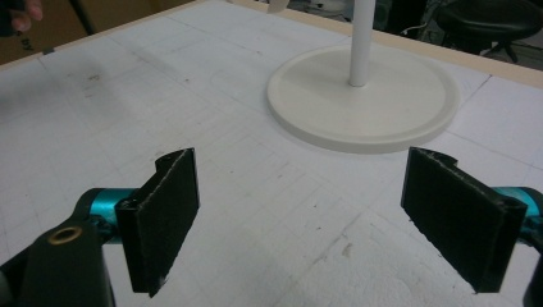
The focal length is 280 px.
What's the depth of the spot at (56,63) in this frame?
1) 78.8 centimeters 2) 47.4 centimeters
2) 47.4 centimeters
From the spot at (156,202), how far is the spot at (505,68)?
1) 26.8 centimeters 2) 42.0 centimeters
2) 42.0 centimeters
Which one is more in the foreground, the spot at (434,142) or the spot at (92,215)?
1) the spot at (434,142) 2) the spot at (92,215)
2) the spot at (92,215)
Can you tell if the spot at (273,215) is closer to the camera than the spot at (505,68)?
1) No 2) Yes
2) Yes
